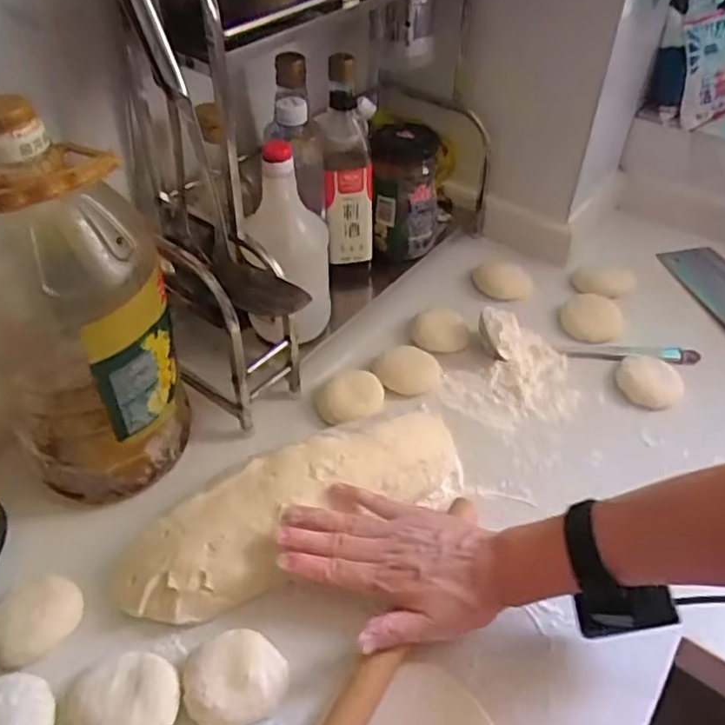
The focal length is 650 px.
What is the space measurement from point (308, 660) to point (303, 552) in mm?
79

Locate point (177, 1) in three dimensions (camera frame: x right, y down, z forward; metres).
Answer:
(-0.147, -0.287, 0.488)

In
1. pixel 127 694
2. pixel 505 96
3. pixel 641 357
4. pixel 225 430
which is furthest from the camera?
pixel 505 96

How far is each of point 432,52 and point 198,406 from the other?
1.630 ft

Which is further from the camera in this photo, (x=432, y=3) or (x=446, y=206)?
(x=446, y=206)

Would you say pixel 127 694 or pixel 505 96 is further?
pixel 505 96

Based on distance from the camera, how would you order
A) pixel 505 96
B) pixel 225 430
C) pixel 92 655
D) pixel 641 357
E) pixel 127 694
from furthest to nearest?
pixel 505 96
pixel 641 357
pixel 225 430
pixel 92 655
pixel 127 694

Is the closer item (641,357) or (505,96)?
(641,357)

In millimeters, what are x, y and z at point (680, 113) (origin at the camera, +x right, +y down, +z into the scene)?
(436, -343, 875)

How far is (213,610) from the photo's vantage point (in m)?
0.517

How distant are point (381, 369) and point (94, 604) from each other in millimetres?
351

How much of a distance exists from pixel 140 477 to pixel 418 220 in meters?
0.437

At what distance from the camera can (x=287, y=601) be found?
0.542 metres

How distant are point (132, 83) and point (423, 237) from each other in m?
0.384

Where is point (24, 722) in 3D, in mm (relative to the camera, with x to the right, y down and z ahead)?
(-232, 246, 455)

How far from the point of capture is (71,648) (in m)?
0.515

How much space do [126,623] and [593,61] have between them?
83.9cm

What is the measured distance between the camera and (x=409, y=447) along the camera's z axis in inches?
23.69

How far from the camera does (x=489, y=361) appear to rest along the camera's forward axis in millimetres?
734

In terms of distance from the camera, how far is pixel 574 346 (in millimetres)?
757

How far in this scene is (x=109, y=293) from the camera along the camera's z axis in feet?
1.551

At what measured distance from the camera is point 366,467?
0.574 m

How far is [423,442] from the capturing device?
2.003 ft
